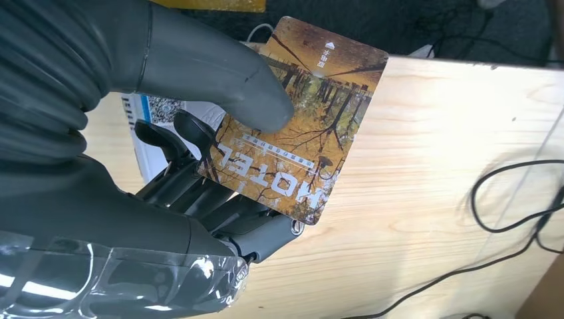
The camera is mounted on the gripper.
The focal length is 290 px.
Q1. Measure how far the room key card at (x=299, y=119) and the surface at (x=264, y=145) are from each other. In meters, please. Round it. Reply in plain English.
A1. Straight-line distance, the room key card at (x=299, y=119) to the surface at (x=264, y=145): 0.02 meters.

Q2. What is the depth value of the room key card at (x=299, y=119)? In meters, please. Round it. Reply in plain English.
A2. The range from the camera to the room key card at (x=299, y=119) is 0.13 meters.

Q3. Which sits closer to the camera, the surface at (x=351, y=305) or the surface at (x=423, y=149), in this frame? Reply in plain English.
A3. Measured from the camera, the closer of the surface at (x=351, y=305) and the surface at (x=423, y=149) is the surface at (x=423, y=149).

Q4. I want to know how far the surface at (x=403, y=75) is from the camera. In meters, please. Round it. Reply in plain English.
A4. The image puts the surface at (x=403, y=75) at a depth of 0.23 meters.

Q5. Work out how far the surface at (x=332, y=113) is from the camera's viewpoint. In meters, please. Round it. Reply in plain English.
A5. The camera is separated from the surface at (x=332, y=113) by 0.13 meters.

